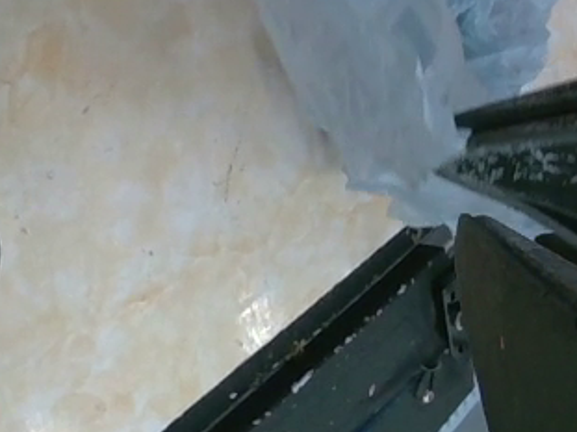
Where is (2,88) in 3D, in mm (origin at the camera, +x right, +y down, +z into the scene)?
(-101, -45, 273)

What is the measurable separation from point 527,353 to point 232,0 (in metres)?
0.264

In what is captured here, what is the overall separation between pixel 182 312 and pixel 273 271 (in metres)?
0.060

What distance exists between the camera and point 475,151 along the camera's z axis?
205 mm

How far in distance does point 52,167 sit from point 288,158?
0.134 m

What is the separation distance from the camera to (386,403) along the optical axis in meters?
0.497

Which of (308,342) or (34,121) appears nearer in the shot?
(34,121)

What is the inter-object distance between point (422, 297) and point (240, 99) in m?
0.207

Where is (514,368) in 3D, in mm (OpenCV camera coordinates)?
(33, 22, 125)

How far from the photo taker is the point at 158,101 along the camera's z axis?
328mm

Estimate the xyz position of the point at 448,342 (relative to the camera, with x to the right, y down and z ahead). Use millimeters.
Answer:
(101, 80, 539)

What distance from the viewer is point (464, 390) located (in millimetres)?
565

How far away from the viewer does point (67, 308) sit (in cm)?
31.3

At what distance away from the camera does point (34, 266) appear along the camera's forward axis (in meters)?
0.297

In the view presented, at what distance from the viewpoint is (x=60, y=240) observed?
0.997ft

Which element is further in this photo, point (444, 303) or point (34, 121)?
point (444, 303)

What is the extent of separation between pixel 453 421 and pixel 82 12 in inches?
15.34

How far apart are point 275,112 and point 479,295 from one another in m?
0.255

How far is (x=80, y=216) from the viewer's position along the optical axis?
0.309m

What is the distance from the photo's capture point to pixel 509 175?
0.210 metres

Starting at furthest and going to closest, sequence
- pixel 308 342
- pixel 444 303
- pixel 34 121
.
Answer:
pixel 444 303 > pixel 308 342 > pixel 34 121

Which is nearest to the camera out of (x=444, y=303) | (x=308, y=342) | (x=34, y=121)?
(x=34, y=121)
